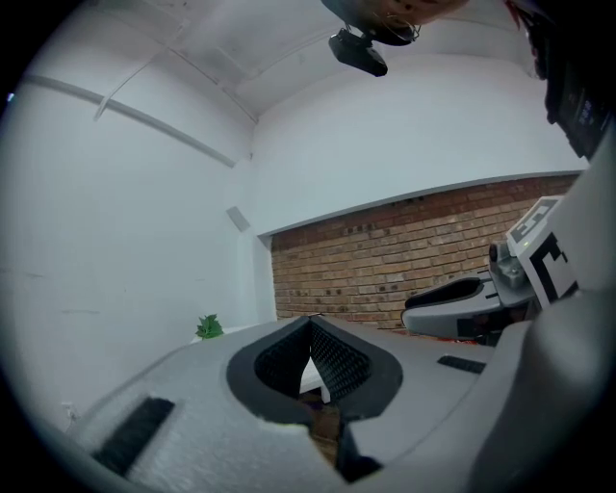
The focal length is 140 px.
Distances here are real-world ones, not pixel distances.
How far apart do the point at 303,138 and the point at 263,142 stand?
57.3 cm

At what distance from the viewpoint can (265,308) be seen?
3.738 feet

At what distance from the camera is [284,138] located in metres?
1.231

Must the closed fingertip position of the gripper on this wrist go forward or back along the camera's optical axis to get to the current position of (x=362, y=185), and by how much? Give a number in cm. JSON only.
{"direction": "forward", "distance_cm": 72.9}

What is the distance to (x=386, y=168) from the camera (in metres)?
0.775

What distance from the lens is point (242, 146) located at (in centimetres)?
131.6

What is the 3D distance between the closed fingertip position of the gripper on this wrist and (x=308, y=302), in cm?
104.1

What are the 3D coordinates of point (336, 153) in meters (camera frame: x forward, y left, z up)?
(0.948, -0.209, 0.679)

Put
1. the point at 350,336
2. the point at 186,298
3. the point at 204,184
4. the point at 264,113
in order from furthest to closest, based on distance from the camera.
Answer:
the point at 264,113 > the point at 204,184 > the point at 186,298 > the point at 350,336

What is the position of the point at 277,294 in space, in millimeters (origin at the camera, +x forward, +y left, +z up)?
(1228, 265, -423)

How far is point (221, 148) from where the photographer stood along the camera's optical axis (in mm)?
1086

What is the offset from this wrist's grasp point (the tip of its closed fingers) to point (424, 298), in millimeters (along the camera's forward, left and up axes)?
(26, -127, -6)

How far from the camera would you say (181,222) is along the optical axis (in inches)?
31.37

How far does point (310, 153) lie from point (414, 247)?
102.8 centimetres

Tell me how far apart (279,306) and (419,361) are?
129.7 centimetres

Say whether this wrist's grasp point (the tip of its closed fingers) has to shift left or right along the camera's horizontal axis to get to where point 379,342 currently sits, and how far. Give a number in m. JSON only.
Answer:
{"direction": "right", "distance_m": 0.026}

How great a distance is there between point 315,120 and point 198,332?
180.3 cm

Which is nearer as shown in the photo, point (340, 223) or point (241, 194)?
point (340, 223)

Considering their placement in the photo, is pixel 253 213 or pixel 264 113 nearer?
pixel 253 213

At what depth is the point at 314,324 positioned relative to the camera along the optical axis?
0.322 feet

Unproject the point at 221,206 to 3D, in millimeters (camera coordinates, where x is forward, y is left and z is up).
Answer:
(1111, 732, 338)

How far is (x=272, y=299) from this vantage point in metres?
1.233

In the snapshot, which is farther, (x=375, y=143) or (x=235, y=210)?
(x=235, y=210)

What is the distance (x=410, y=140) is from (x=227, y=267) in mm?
1617

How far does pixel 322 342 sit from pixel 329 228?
1.016 metres

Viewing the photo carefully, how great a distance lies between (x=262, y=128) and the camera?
1.455m

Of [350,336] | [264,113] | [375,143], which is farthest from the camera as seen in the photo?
[264,113]
